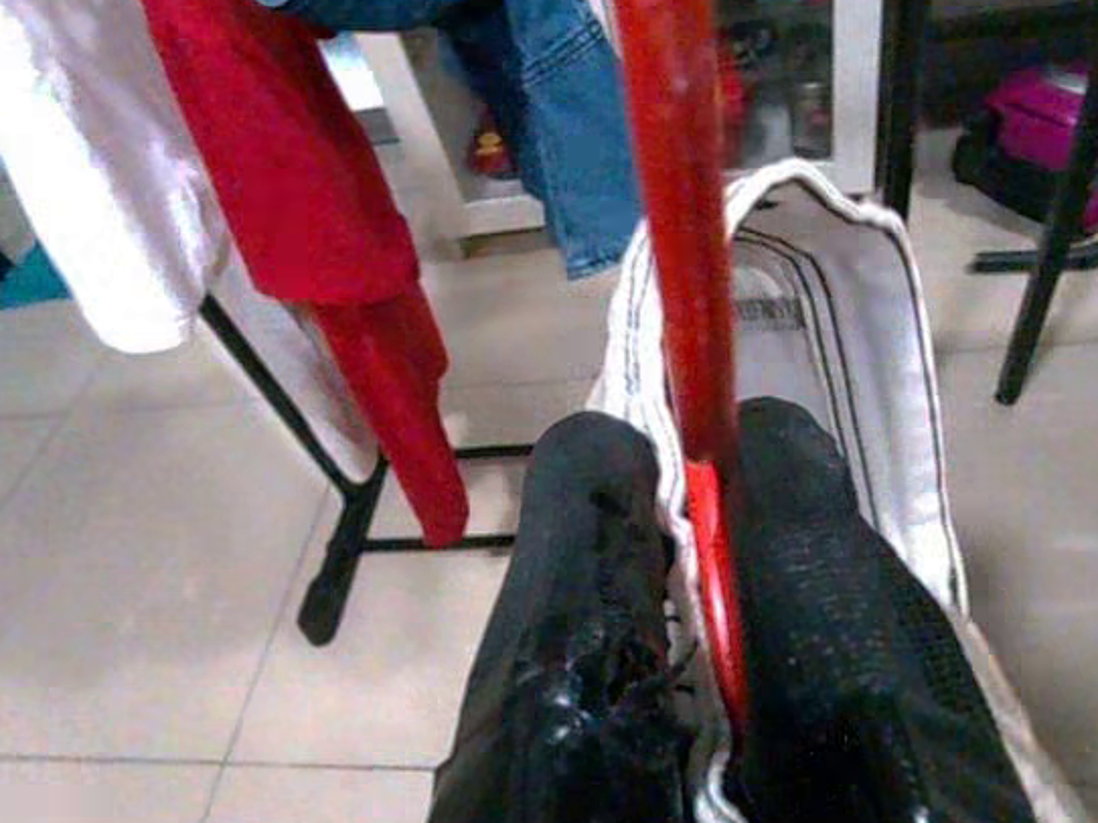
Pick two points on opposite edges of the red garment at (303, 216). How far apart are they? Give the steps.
Physical size ≈ 10.8 cm
Edge pixels: (239, 245), (384, 180)
Size in the image = sqrt((384 - 239)^2 + (245 - 180)^2) = 159 px
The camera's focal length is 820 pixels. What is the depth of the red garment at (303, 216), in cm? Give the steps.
Depth = focal length * physical size / size in the image = 820 * 10.8 / 159 = 55.7 cm
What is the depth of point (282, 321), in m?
0.83
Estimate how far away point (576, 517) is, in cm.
7.4
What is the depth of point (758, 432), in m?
0.08
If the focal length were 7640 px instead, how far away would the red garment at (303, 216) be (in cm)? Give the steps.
Depth = focal length * physical size / size in the image = 7640 * 10.8 / 159 = 518.9 cm
